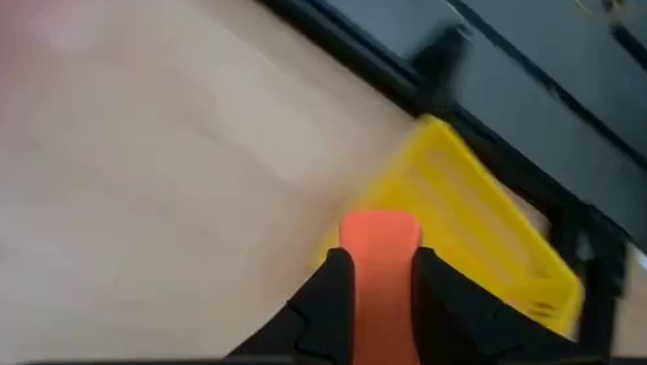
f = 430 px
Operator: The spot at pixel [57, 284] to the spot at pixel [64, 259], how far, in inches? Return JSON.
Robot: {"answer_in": 0.5}
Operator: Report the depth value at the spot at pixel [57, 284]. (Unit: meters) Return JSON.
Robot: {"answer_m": 0.202}
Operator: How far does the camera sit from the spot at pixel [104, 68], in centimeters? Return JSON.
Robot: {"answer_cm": 23.7}
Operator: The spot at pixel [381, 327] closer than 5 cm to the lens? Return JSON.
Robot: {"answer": false}
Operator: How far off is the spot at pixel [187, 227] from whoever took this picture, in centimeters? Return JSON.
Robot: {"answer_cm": 23.3}
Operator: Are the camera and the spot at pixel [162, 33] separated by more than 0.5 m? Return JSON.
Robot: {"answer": false}
